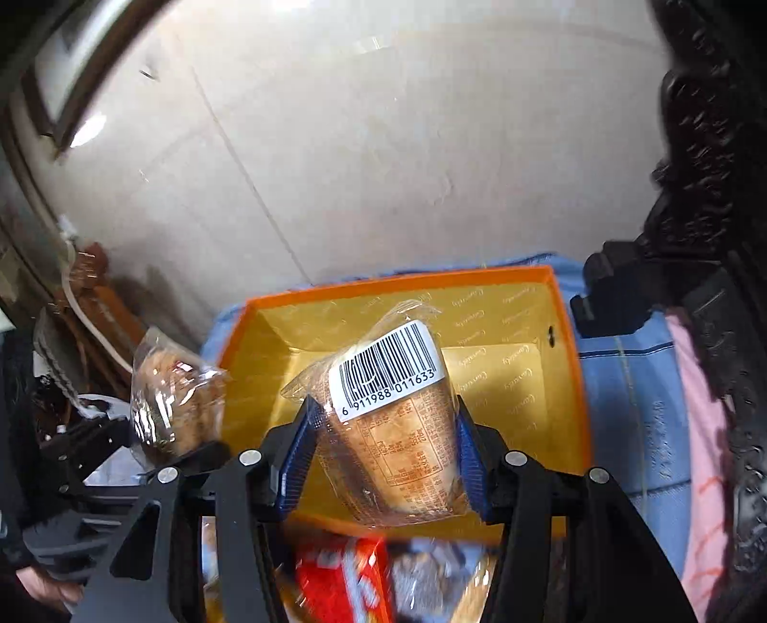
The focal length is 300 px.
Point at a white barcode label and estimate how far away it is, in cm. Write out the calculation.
Location: (403, 362)
Endpoints: (330, 395), (435, 345)
Apparent size = √((435 − 330)² + (395 − 345)²) = 116 px
Real size ≈ 4.3 cm
Distance from the camera = focal length × real size ÷ apparent size = 300 × 4.3 ÷ 116 = 11.1 cm
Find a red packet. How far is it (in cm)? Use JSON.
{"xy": [334, 576], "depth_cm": 17.0}
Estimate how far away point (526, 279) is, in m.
0.244
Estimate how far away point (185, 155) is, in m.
0.279
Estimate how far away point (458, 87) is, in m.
0.199
